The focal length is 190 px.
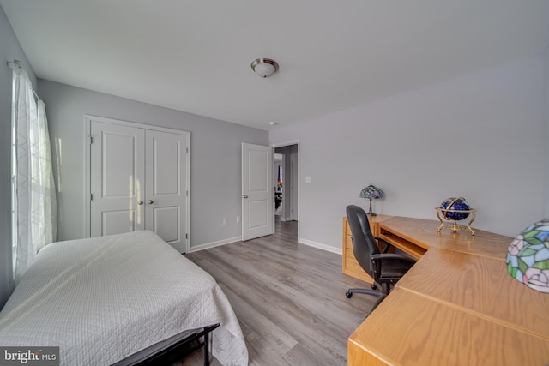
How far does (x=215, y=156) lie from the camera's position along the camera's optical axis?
3561 millimetres

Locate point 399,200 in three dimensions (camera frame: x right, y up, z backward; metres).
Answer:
(1.65, -0.23, -2.55)

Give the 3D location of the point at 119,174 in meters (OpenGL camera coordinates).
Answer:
(-2.11, 0.12, -2.63)

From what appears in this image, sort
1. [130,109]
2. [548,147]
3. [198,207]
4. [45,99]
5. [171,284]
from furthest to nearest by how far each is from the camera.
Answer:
1. [198,207]
2. [130,109]
3. [45,99]
4. [548,147]
5. [171,284]

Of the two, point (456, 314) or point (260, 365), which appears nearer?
point (456, 314)

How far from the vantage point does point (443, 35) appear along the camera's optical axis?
147 centimetres

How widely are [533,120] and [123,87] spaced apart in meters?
4.30

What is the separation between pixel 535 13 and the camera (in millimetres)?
1284

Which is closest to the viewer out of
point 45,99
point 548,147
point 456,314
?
point 456,314

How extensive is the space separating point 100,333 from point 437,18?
268 centimetres

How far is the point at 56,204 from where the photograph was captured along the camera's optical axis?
2.22 m

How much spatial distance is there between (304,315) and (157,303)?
1.25 metres

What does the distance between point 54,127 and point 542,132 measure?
4.96m

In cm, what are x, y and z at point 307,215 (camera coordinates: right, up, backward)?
(62, -61, -363)

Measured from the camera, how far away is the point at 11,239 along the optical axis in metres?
1.33

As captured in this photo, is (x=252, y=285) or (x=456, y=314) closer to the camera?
(x=456, y=314)

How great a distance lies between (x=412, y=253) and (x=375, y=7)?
1883 mm

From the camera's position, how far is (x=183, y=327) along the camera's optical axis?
1111mm

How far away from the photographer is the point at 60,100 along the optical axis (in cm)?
227

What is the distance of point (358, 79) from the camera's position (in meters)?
2.13

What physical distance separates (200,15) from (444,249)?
2.34 m

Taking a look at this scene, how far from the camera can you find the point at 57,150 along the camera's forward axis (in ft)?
7.35
